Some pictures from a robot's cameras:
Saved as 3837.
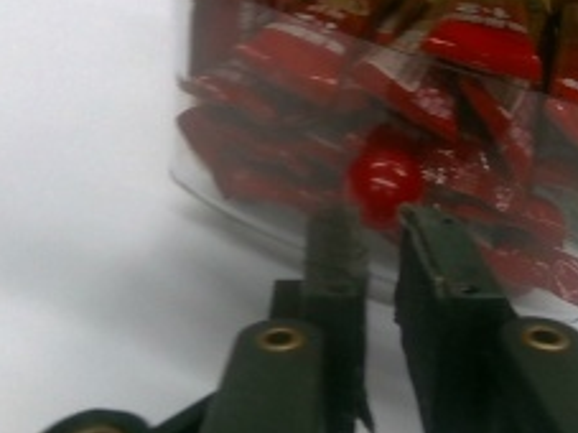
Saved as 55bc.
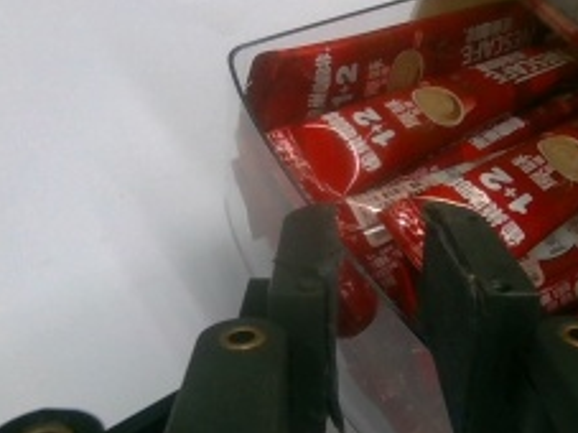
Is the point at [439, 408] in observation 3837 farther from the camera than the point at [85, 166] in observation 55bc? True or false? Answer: False.
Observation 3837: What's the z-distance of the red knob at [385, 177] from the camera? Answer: Around 10.5 cm.
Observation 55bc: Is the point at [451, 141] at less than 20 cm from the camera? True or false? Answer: True.
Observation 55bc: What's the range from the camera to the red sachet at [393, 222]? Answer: Around 10.3 cm.
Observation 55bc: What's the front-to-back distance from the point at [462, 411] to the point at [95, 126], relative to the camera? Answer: Around 14.2 cm.
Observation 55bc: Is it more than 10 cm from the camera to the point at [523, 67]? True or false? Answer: True.
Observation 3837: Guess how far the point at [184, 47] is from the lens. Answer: Around 14.7 cm.
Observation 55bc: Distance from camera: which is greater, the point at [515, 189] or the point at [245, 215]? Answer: The point at [245, 215].
